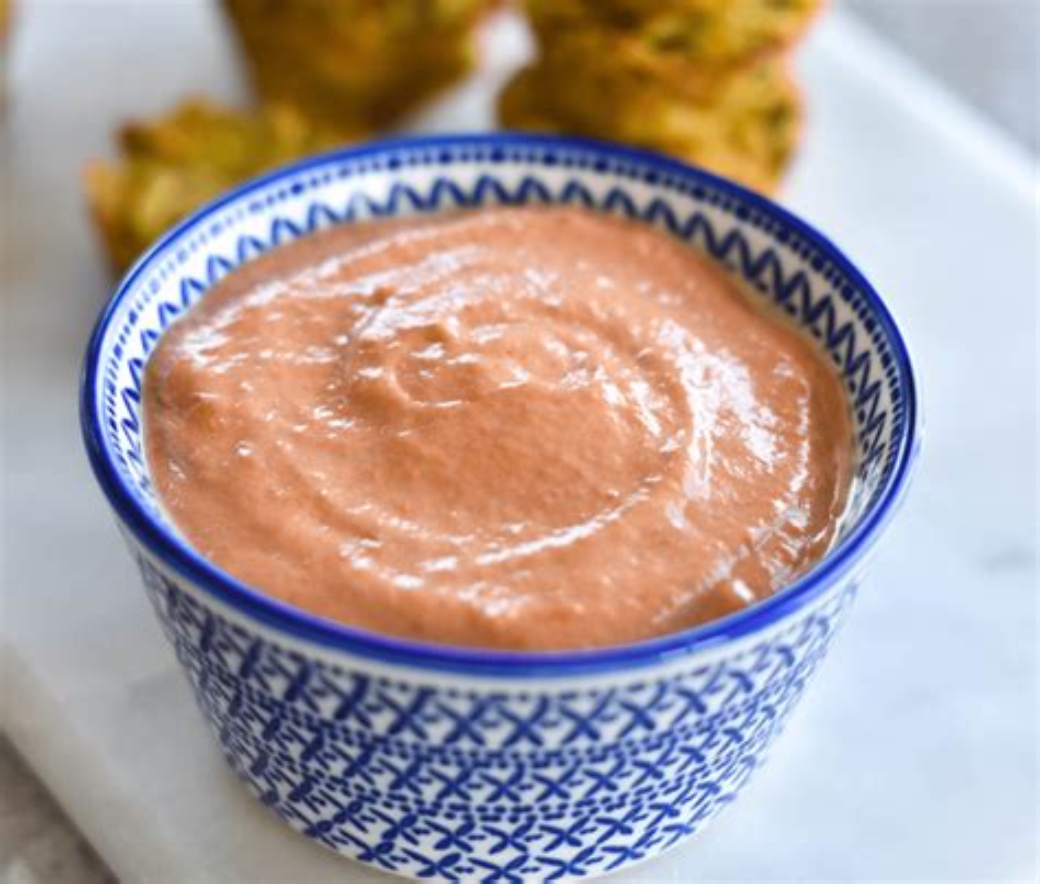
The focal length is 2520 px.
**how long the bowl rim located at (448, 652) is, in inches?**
Maybe 3.9 in.

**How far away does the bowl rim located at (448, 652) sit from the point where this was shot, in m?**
It's roughly 0.292 m from the lens.

